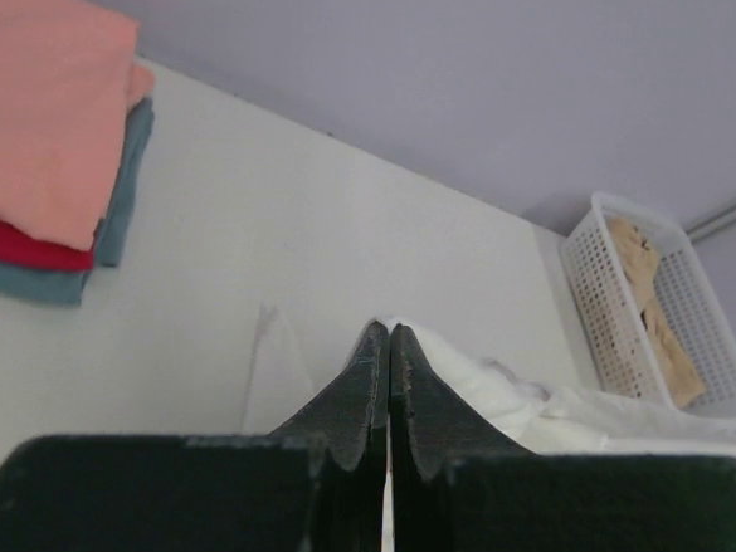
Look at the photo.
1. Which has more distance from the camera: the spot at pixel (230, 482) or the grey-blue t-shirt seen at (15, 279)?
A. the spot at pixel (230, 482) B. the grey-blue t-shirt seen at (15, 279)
B. the grey-blue t-shirt seen at (15, 279)
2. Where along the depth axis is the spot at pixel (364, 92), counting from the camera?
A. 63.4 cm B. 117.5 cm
A. 63.4 cm
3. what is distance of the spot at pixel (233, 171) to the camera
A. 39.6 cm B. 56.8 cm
B. 56.8 cm
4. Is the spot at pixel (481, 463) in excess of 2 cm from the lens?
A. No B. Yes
B. Yes
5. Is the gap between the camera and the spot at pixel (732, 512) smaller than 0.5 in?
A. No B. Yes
A. No
